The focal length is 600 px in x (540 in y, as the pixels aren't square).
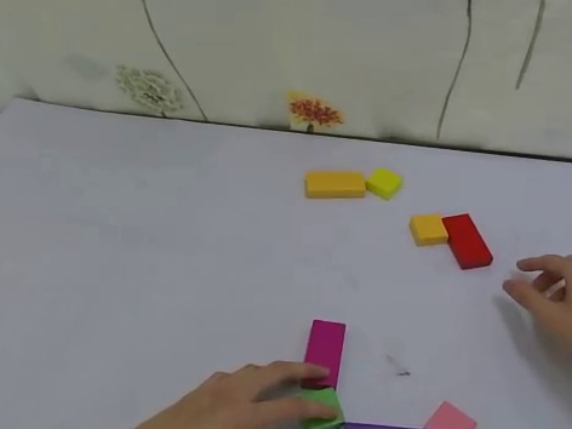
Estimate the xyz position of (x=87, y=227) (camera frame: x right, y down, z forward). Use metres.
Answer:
(-0.190, 0.013, 0.592)

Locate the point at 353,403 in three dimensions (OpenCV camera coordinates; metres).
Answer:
(0.053, 0.162, 0.477)

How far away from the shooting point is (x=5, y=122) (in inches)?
27.10

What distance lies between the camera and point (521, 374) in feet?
1.60

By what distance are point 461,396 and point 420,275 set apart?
13.3 centimetres

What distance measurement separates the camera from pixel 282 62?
59.4 cm

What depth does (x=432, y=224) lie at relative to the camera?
585 millimetres

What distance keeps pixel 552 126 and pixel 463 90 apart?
4.08 inches

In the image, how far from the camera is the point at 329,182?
2.041 ft

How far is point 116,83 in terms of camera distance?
0.67 m

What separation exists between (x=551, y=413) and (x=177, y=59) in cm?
48.9

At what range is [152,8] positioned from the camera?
0.55m

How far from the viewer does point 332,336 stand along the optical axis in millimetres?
509

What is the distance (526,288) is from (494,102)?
0.22 metres

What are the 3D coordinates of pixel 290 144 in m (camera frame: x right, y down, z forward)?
(0.006, -0.088, 0.673)

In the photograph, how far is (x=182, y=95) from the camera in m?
0.66
